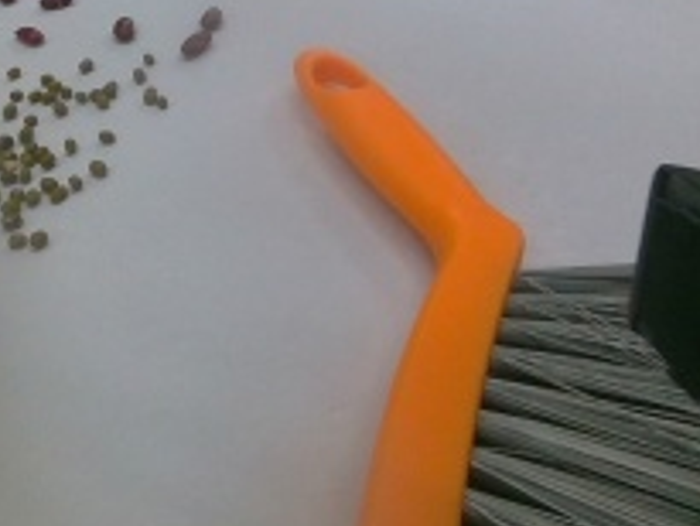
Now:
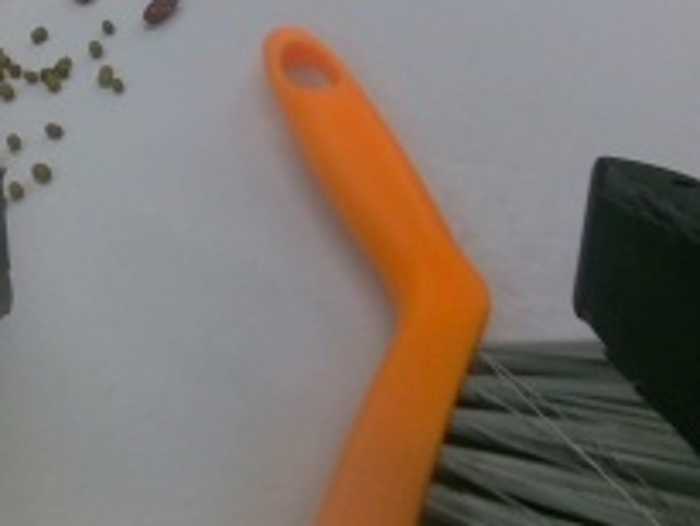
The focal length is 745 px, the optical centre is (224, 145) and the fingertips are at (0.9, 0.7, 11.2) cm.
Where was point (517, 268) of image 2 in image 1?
[542, 230]
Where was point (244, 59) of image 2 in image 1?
[276, 80]
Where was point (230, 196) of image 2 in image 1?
[273, 183]
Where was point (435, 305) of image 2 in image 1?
[472, 250]
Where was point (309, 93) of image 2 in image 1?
[341, 94]
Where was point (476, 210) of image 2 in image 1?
[501, 187]
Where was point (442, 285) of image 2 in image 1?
[478, 233]
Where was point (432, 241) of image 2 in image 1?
[466, 199]
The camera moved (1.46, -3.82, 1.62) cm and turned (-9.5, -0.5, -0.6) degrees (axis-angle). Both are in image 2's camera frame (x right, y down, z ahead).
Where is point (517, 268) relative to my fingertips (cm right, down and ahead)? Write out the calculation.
In image 1: (542, 230)
Lens distortion: small
With the camera's turn undone = (542, 230) rotated by (9.5, 0.5, 0.6) degrees = (548, 110)
Parallax in y = 110 - 268 = -158 px
Pixels from centre = 110 - 145 = -35 px
Depth = (focal length * move down - pixels from centre * move ahead) / parallax = (745 * (-3.82) - (-35) * 1.62) / (-158) = (-2845.9 - (-56.7)) / (-158) = -2789.2 / (-158) = 17.7 cm
Right of the camera = (x - centre x) * depth / focal length = (517 - 224) * 17.7 / 745 = 7.0 cm
Down from the camera = (y - centre y) * depth / focal length = (268 - 145) * 17.7 / 745 = 2.9 cm
Offset = (right, down, depth) - fingertips = (7.0, 2.9, 17.7) - (0.9, 0.7, 11.2) = (6.1, 2.2, 6.5) cm
Between the fingers? no
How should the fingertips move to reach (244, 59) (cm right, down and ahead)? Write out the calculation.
In image 1: (276, 80)
Lens distortion: small
With the camera's turn undone = (276, 80) rotated by (9.5, 0.5, 0.6) degrees = (286, -47)
Parallax in y = -47 - 59 = -106 px
Pixels from centre = -47 - 145 = -192 px
Depth = (focal length * move down - pixels from centre * move ahead) / parallax = (745 * (-3.82) - (-192) * 1.62) / (-106) = (-2845.9 - (-311.04)) / (-106) = -2534.86 / (-106) = 23.9 cm
Right of the camera = (x - centre x) * depth / focal length = (244 - 224) * 23.9 / 745 = 0.6 cm
Down from the camera = (y - centre y) * depth / focal length = (59 - 145) * 23.9 / 745 = -2.8 cm
Offset = (right, down, depth) - fingertips = (0.6, -2.8, 23.9) - (0.9, 0.7, 11.2) = (-0.3, -3.5, 12.7) cm
Between the fingers? no
